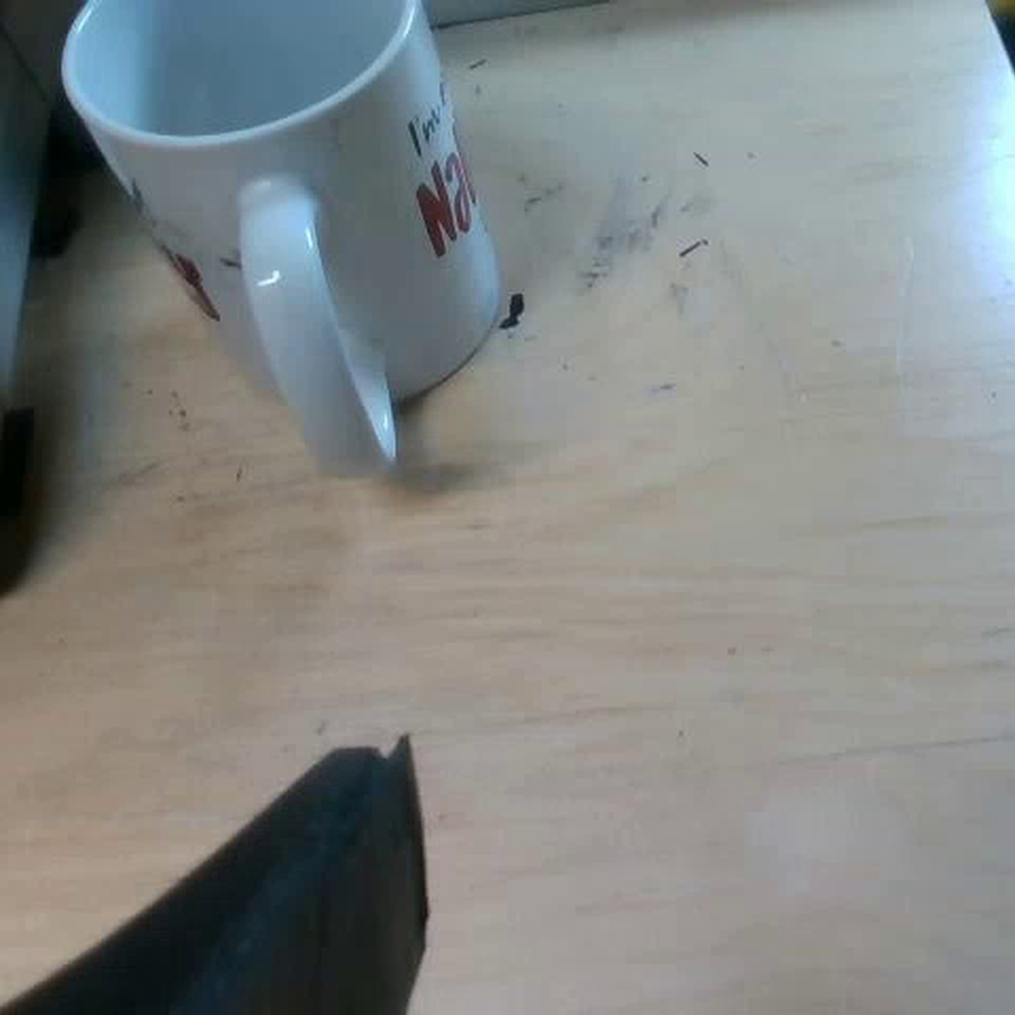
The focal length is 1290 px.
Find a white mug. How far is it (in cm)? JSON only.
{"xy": [297, 201], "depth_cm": 28.3}
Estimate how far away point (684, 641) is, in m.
0.311
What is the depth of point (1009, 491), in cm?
32.7
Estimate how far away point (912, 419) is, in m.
0.342
